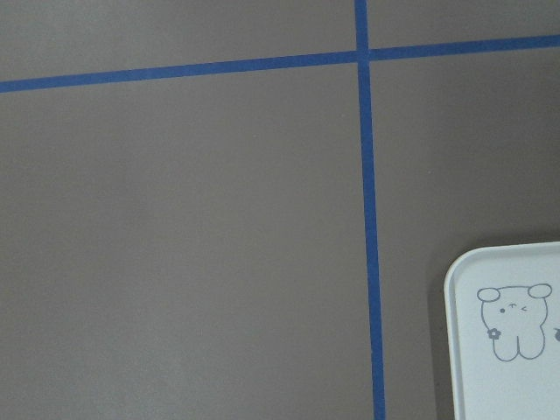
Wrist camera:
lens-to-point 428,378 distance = 35 centimetres
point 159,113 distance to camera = 37 centimetres
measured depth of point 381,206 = 35 centimetres
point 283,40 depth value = 35 centimetres
